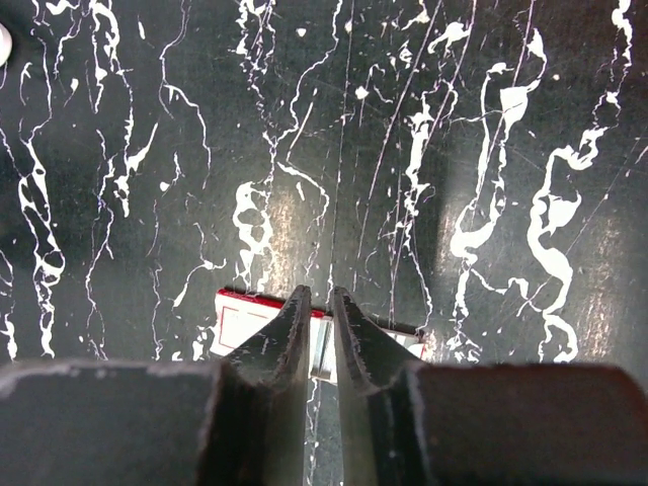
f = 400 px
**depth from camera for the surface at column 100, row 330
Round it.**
28 centimetres.

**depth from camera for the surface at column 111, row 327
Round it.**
28 centimetres.

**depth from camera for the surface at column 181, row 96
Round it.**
24 centimetres.

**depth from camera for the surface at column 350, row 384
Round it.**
7 centimetres.

